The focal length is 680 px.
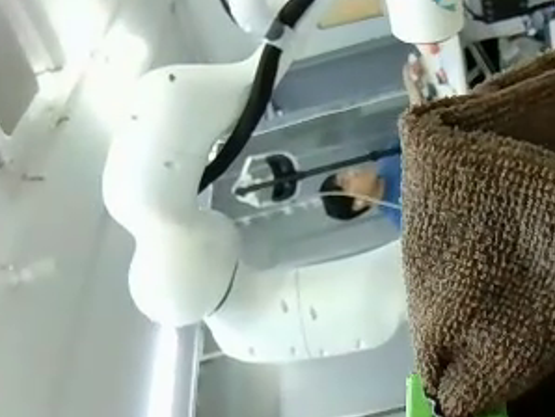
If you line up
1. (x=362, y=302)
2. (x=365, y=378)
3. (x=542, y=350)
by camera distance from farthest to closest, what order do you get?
1. (x=365, y=378)
2. (x=362, y=302)
3. (x=542, y=350)

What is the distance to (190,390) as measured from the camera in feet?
9.78

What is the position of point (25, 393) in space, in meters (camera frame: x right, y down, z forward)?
(-0.924, 0.667, 2.303)

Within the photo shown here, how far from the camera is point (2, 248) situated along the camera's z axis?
2436 mm

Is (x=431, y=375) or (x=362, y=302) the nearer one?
(x=431, y=375)

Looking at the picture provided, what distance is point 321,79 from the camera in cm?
515.2

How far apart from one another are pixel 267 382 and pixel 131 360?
26.39 inches

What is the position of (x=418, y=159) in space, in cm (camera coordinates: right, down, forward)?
(2.6, -0.9, 12.4)

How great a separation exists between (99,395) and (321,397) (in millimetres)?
1040

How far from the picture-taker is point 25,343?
2.41 metres

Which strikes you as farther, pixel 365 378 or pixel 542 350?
pixel 365 378

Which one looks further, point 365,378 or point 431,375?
point 365,378

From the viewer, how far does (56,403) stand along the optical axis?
8.133 feet

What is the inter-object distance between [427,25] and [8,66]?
8.949 ft

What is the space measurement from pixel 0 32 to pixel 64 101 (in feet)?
1.67

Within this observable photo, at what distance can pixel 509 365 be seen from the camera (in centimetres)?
11.2

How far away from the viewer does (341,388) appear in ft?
10.37

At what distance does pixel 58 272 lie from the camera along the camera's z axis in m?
2.76

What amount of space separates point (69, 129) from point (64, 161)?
199mm

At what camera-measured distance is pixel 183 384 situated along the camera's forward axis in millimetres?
2973

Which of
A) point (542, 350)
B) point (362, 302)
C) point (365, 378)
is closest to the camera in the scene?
point (542, 350)

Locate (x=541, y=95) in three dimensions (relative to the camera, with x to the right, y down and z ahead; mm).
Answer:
(49, -21, 119)

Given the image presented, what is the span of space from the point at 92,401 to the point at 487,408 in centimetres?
281.4
